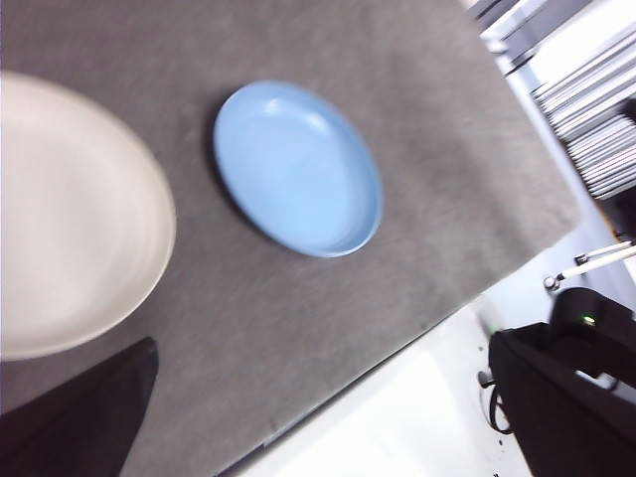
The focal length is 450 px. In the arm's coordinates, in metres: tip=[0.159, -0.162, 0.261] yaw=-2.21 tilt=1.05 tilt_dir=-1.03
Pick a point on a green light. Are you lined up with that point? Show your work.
Green light: at (589, 321)
Where the gripper would land if lowered vertically: (119, 453)
Offset right in the picture ≈ 0.404 m
Offset up in the picture ≈ 0.139 m
Picture right, in the arm's axes = (cos(yaw), sin(yaw)) = (cos(-2.21), sin(-2.21)) = (-0.597, -0.803)
Picture up, in the arm's axes = (-sin(yaw), cos(yaw)) = (0.803, -0.597)
Move = offset right × picture right + offset up × picture up = 0.404 × (-0.597, -0.803) + 0.139 × (0.803, -0.597) = (-0.130, -0.407) m
Target = tip + move = (0.159, -0.162) + (-0.130, -0.407) = (0.029, -0.569) m
Distance to move = √((-0.130)² + (-0.407)²) = 0.427 m
Lined up (within 0.02 m)? 0.427 ≥ 0.02, so no
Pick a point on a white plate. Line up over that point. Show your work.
White plate: at (69, 220)
Where the gripper would land if lowered vertically: (119, 453)
Offset right in the picture ≈ -0.072 m
Offset up in the picture ≈ 0.147 m
Picture right, in the arm's axes = (cos(yaw), sin(yaw)) = (cos(-2.21), sin(-2.21)) = (-0.597, -0.803)
Picture up, in the arm's axes = (-sin(yaw), cos(yaw)) = (0.803, -0.597)
Move = offset right × picture right + offset up × picture up = -0.072 × (-0.597, -0.803) + 0.147 × (0.803, -0.597) = (0.161, -0.030) m
Target = tip + move = (0.159, -0.162) + (0.161, -0.030) = (0.320, -0.192) m
Distance to move = √(0.161² + (-0.030)²) = 0.164 m
Already lined up (within 0.02 m)? 0.164 ≥ 0.02, so no
